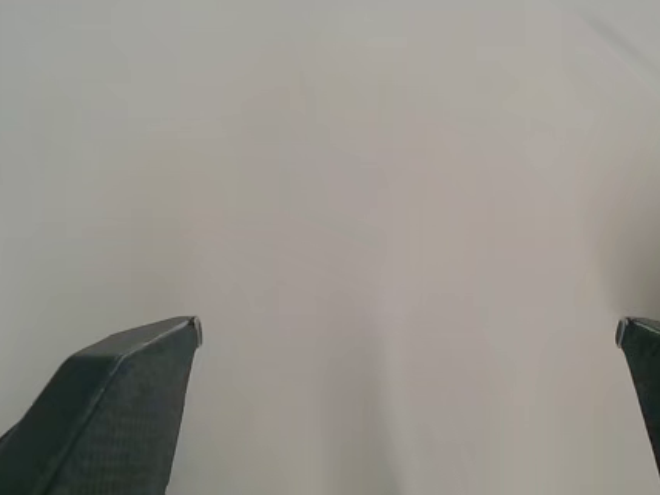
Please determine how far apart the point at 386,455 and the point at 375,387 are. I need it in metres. I'd say 0.019 m.
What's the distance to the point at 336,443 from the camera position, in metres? Depth: 0.155 m.
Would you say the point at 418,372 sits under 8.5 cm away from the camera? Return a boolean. false
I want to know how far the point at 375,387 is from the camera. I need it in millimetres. The camera is 165 mm from the point at 375,387.
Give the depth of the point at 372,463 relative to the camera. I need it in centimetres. About 15.4 cm.
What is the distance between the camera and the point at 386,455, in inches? I'd say 6.1 in.
